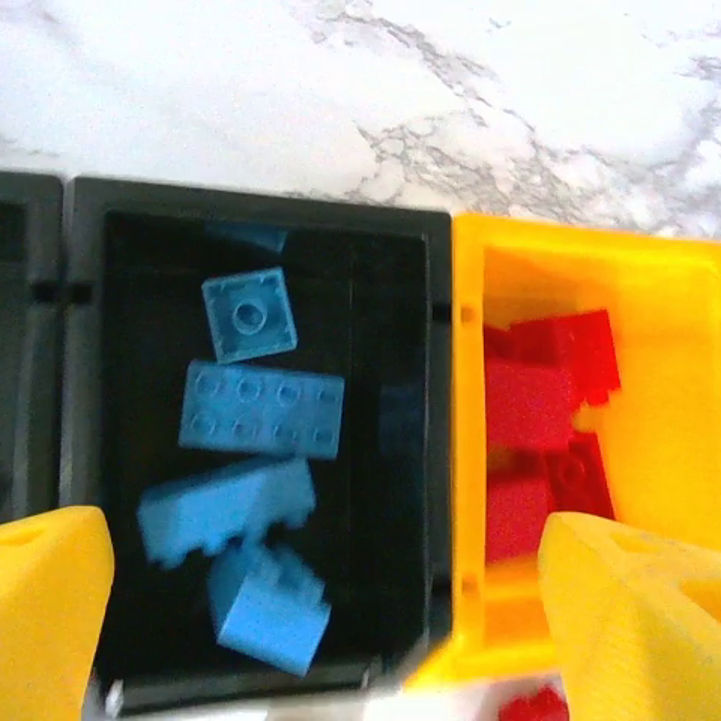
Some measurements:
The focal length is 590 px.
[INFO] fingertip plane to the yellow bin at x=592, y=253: 13.6 centimetres
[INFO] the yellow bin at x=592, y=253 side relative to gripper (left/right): Right
